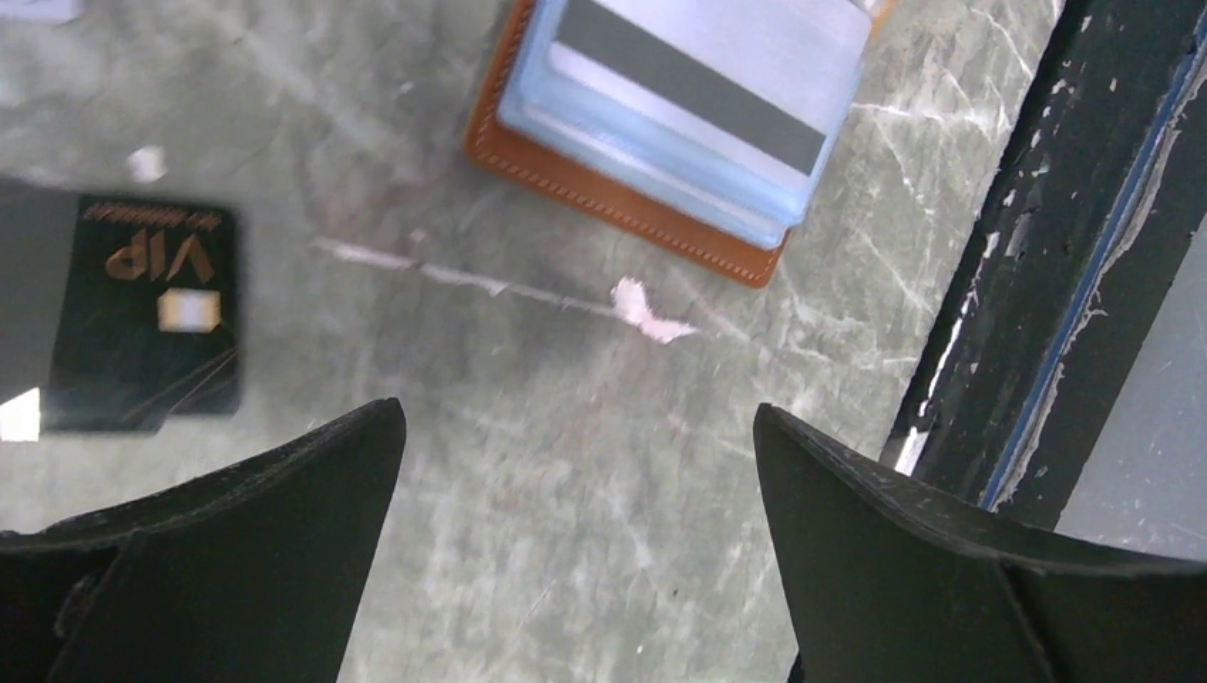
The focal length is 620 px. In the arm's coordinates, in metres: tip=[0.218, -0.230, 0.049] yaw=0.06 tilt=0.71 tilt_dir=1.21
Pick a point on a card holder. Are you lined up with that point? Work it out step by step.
Card holder: at (500, 148)
Spot straight below the gripper: (538, 370)
Gap right in the picture ≈ -0.011 m
Gap up in the picture ≈ 0.064 m
Picture right, in the arm's axes = (cos(yaw), sin(yaw)) = (cos(0.06), sin(0.06)) = (0.998, 0.060)
Picture up, in the arm's axes = (-sin(yaw), cos(yaw)) = (-0.060, 0.998)
Move = gap right * picture right + gap up * picture up = -0.011 * (0.998, 0.060) + 0.064 * (-0.060, 0.998) = (-0.015, 0.063) m
Target = tip + move = (0.218, -0.230) + (-0.015, 0.063) = (0.203, -0.167) m
Distance to move = sqrt((-0.015)^2 + 0.063^2) = 0.065 m
Lined up (within 0.02 m)? 0.065 >= 0.02, so no
